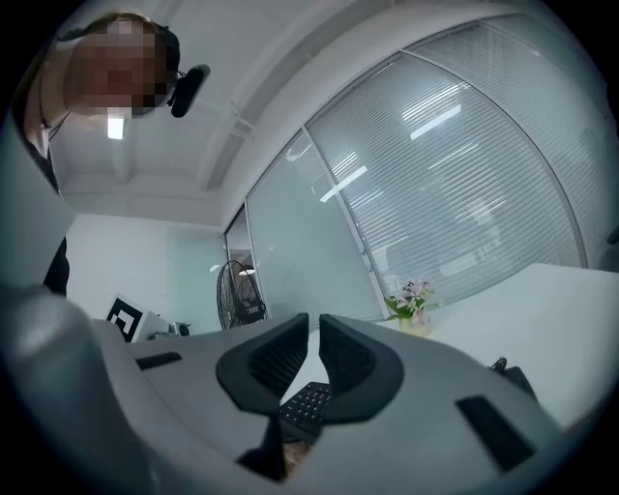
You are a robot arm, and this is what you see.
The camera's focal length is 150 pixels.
Looking through the camera, point (283, 151) is about 1.26 m away.
Measured from the camera, the closer of point (340, 228) and point (259, 151) is point (340, 228).
The camera is separated from point (338, 249) by 0.84 m.
Point (292, 115) appears at a camera distance of 1.20 m.
Between point (194, 301) and point (202, 256), the one lying at greater depth is point (202, 256).
